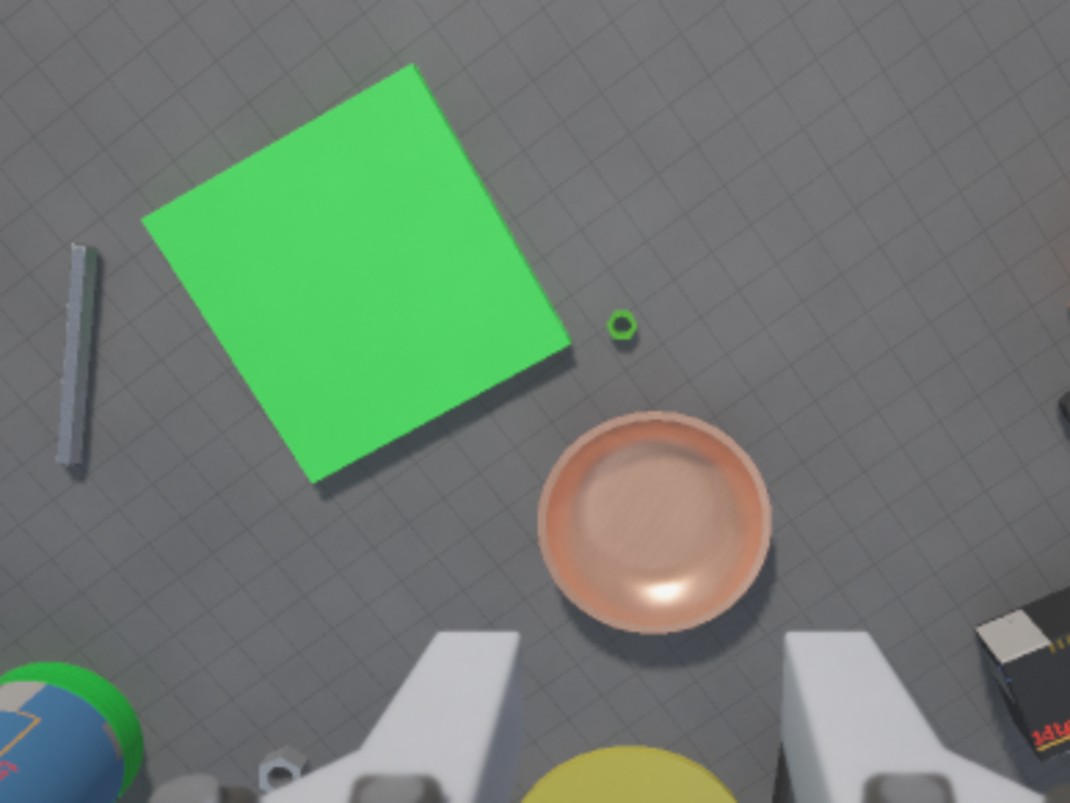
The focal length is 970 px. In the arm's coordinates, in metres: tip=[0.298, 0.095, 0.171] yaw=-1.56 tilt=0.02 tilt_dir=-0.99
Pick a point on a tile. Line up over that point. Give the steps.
Tile: at (359, 274)
Spot straight below the gripper: (643, 328)
Offset right in the image ≈ -0.099 m
Offset up in the image ≈ 0.019 m
Image right, in the arm's axes = (cos(yaw), sin(yaw)) = (cos(-1.56), sin(-1.56)) = (0.011, -1.000)
Image up, in the arm's axes = (-sin(yaw), cos(yaw)) = (1.000, 0.011)
Move = offset right · image right + offset up · image up = -0.099 · (0.011, -1.000) + 0.019 · (1.000, 0.011) = (0.018, 0.099) m
Goal = tip + move = (0.298, 0.095) + (0.018, 0.099) = (0.316, 0.194) m
Length of the move = √(0.018² + 0.099²) = 0.101 m
Lined up already (within 0.02 m)? 0.101 ≥ 0.02, so no
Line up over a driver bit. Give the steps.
Driver bit: at (75, 354)
Spot straight below the gripper: (643, 328)
Offset right in the image ≈ -0.200 m
Offset up in the image ≈ -0.010 m
Image right, in the arm's axes = (cos(yaw), sin(yaw)) = (cos(-1.56), sin(-1.56)) = (0.011, -1.000)
Image up, in the arm's axes = (-sin(yaw), cos(yaw)) = (1.000, 0.011)
Move = offset right · image right + offset up · image up = -0.200 · (0.011, -1.000) + (-0.010) · (1.000, 0.011) = (-0.012, 0.200) m
Goal = tip + move = (0.298, 0.095) + (-0.012, 0.200) = (0.286, 0.295) m
Length of the move = √((-0.012)² + 0.200²) = 0.200 m
Lined up already (within 0.02 m)? 0.200 ≥ 0.02, so no
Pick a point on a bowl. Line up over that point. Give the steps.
Bowl: at (654, 522)
Spot straight below the gripper: (643, 328)
Offset right in the image ≈ 0.004 m
Offset up in the image ≈ -0.073 m
Image right, in the arm's axes = (cos(yaw), sin(yaw)) = (cos(-1.56), sin(-1.56)) = (0.011, -1.000)
Image up, in the arm's axes = (-sin(yaw), cos(yaw)) = (1.000, 0.011)
Move = offset right · image right + offset up · image up = 0.004 · (0.011, -1.000) + (-0.073) · (1.000, 0.011) = (-0.073, -0.005) m
Goal = tip + move = (0.298, 0.095) + (-0.073, -0.005) = (0.225, 0.090) m
Length of the move = √((-0.073)² + (-0.005)²) = 0.073 m
Lined up already (within 0.02 m)? 0.073 ≥ 0.02, so no
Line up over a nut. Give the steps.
Nut: at (282, 760)
Spot straight below the gripper: (643, 328)
Offset right in the image ≈ -0.139 m
Offset up in the image ≈ -0.169 m
Image right, in the arm's axes = (cos(yaw), sin(yaw)) = (cos(-1.56), sin(-1.56)) = (0.011, -1.000)
Image up, in the arm's axes = (-sin(yaw), cos(yaw)) = (1.000, 0.011)
Move = offset right · image right + offset up · image up = -0.139 · (0.011, -1.000) + (-0.169) · (1.000, 0.011) = (-0.171, 0.137) m
Goal = tip + move = (0.298, 0.095) + (-0.171, 0.137) = (0.127, 0.232) m
Length of the move = √((-0.171)² + 0.137²) = 0.219 m
Lined up already (within 0.02 m)? 0.219 ≥ 0.02, so no
